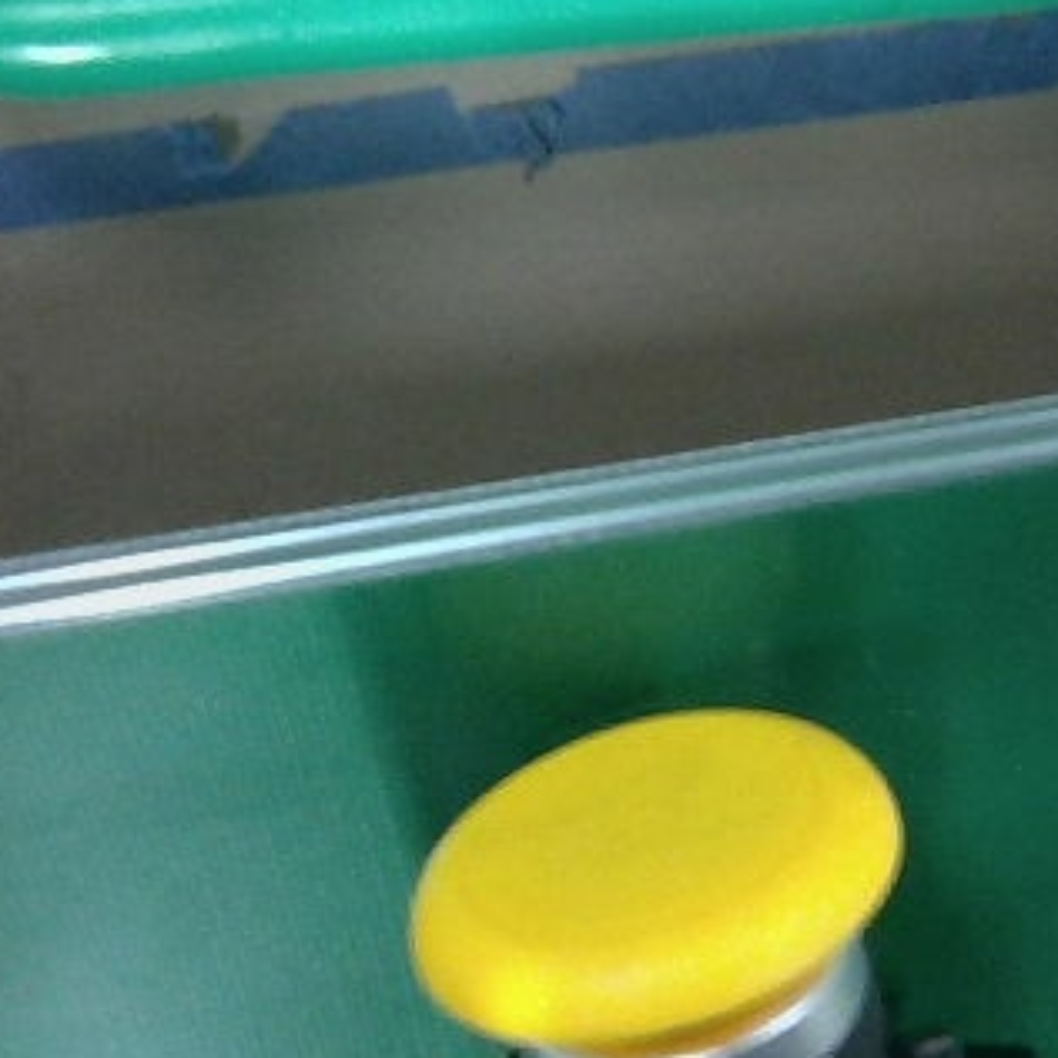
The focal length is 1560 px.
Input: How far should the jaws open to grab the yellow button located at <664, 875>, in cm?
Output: ~4.2 cm
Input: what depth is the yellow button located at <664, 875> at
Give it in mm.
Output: ~130 mm
